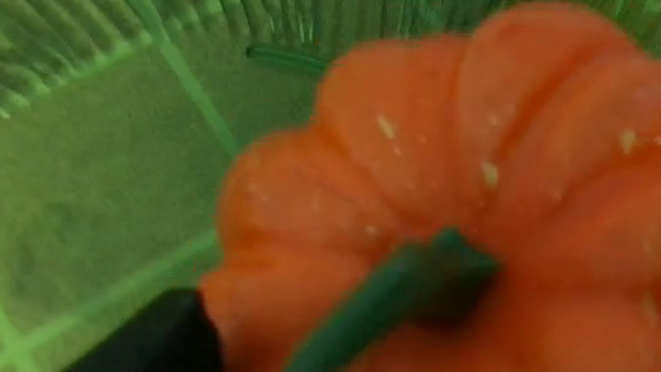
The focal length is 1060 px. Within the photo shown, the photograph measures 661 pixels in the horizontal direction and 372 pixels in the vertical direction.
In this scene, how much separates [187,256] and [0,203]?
0.032 metres

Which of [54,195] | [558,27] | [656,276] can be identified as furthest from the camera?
[54,195]

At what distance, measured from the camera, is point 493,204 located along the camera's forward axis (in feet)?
0.367

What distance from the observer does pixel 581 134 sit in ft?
0.358

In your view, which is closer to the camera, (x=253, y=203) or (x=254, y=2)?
(x=253, y=203)

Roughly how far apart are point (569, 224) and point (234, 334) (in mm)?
36

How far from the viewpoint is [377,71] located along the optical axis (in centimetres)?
12.3

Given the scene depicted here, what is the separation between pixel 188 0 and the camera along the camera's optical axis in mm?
204

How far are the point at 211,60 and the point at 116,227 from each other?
0.035 m

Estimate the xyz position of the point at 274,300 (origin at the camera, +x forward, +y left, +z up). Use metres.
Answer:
(0.112, 0.005, -0.012)

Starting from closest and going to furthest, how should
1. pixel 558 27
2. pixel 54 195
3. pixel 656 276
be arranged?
pixel 656 276, pixel 558 27, pixel 54 195

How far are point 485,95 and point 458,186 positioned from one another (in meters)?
0.011

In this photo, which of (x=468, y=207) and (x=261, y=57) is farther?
(x=261, y=57)

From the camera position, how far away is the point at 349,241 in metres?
0.115

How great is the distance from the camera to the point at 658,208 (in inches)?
3.97

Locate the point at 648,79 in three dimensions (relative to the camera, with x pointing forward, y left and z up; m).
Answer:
(0.111, -0.034, 0.011)

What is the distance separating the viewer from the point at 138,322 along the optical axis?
11.1 cm

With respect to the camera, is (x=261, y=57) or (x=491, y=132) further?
(x=261, y=57)

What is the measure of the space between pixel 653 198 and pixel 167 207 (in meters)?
0.112

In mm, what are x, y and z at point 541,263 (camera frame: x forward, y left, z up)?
(105, -21, -8)

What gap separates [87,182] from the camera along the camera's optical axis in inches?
7.73

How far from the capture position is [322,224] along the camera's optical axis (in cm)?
11.6
